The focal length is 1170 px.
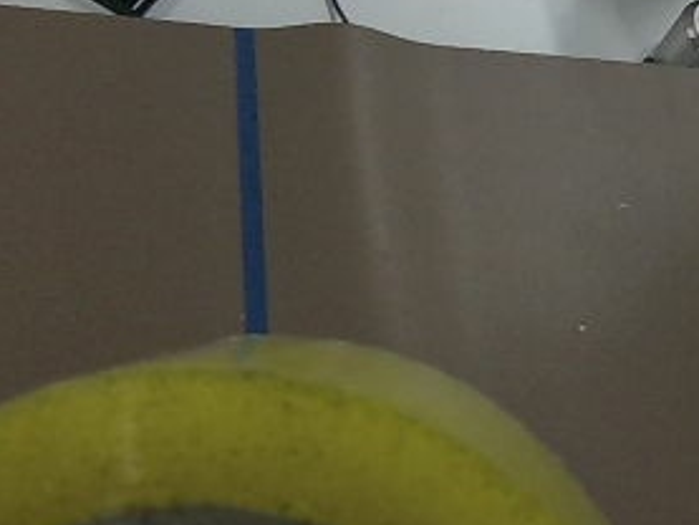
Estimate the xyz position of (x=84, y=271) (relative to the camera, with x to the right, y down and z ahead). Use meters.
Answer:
(-0.114, 0.003, 0.535)

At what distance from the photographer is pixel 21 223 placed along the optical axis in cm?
53.8

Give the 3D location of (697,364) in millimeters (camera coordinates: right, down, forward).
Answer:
(174, 52, 578)

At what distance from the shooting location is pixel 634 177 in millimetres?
618

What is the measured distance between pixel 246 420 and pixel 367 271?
444mm

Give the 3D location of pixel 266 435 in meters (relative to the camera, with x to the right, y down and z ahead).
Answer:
(-0.008, 0.017, 0.118)

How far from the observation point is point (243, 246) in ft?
1.819

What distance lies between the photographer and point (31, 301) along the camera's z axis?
525 millimetres

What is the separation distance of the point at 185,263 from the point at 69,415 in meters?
0.426

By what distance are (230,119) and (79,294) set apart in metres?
0.112

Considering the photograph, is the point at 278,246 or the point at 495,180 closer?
the point at 278,246

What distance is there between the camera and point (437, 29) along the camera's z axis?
762 mm

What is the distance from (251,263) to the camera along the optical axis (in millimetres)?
552

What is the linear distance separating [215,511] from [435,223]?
0.464m

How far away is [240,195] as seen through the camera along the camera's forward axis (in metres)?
0.564

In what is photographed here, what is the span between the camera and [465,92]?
2.031ft

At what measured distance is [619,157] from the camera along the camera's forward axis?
62.2 centimetres

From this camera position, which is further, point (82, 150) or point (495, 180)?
point (495, 180)

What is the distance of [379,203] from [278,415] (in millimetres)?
463

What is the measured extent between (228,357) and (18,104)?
46.5 cm
